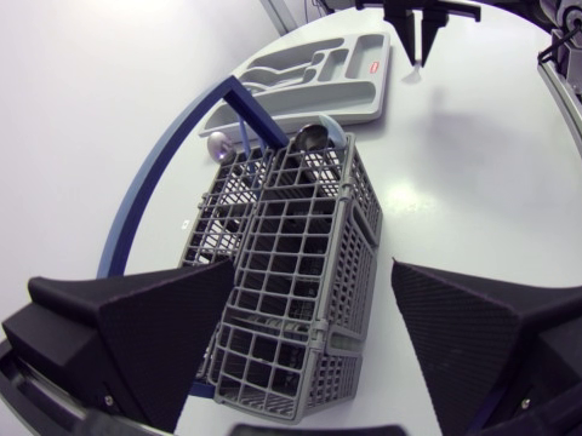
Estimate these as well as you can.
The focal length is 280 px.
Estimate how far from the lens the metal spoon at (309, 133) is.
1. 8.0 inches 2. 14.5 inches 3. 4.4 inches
1. 8.0 inches
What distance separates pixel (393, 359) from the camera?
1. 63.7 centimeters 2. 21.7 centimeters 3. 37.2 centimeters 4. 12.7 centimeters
2. 21.7 centimeters
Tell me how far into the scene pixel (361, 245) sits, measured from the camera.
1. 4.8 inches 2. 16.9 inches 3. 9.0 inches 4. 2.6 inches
3. 9.0 inches
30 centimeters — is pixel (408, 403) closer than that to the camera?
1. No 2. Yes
2. Yes
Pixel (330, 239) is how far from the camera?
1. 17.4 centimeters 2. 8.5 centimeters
1. 17.4 centimeters
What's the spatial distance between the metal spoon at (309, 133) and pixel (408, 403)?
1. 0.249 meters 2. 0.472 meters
1. 0.249 meters
